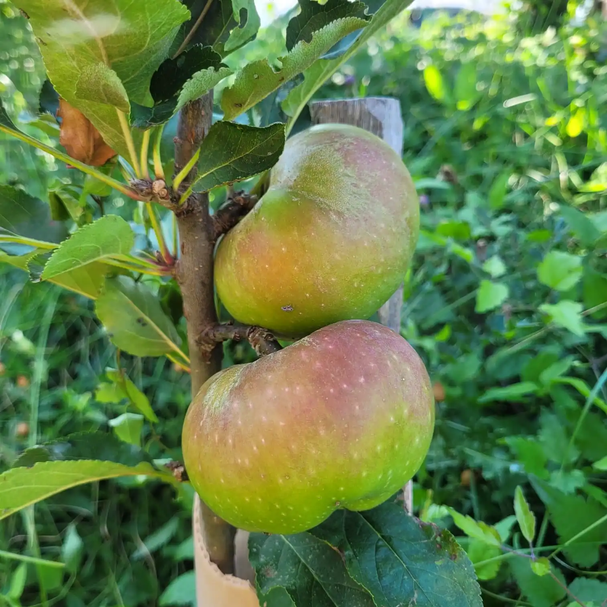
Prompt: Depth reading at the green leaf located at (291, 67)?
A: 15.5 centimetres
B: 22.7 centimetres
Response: B

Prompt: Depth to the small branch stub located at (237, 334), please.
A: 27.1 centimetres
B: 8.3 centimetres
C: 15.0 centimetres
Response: A

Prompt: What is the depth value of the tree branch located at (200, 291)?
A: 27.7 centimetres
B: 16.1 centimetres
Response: A

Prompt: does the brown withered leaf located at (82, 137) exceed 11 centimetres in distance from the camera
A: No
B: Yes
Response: B

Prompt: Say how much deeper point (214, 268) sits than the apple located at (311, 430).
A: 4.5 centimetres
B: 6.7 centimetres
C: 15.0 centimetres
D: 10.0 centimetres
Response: A

